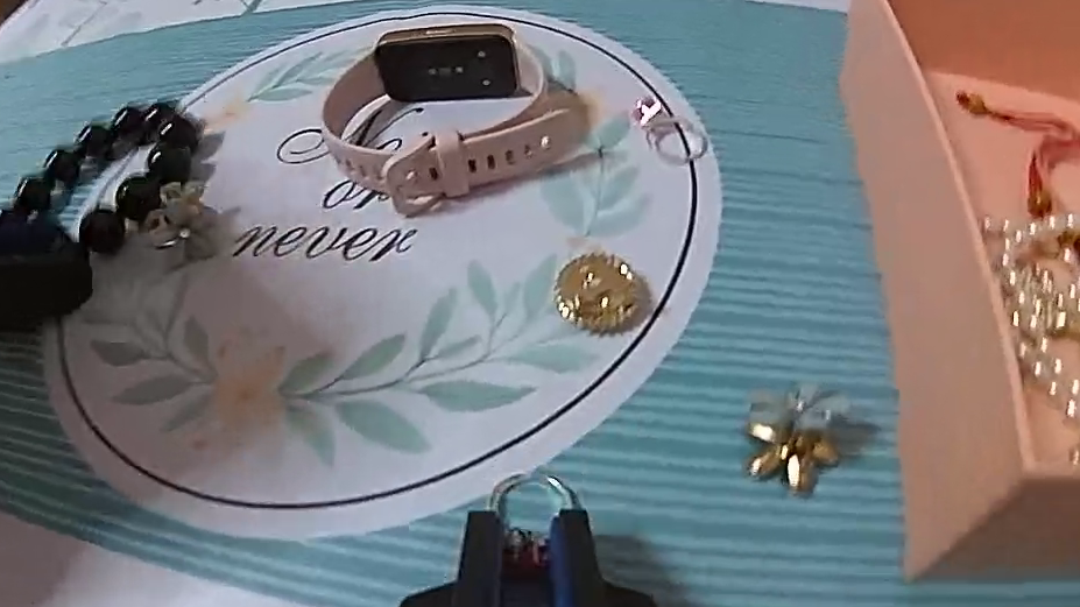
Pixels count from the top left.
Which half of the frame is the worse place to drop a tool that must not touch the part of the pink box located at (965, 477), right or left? Right.
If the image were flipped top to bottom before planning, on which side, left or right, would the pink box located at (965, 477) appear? Right.
